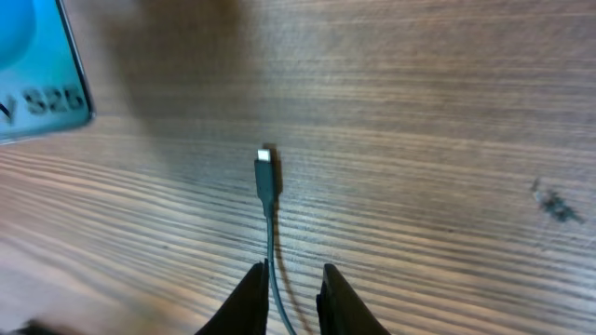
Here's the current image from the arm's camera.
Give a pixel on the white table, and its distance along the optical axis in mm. I'd need a view that shows the white table, and this one doesn't.
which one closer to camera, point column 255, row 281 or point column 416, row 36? Point column 255, row 281
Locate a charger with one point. column 267, row 181
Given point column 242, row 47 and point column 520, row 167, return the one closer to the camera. Point column 520, row 167
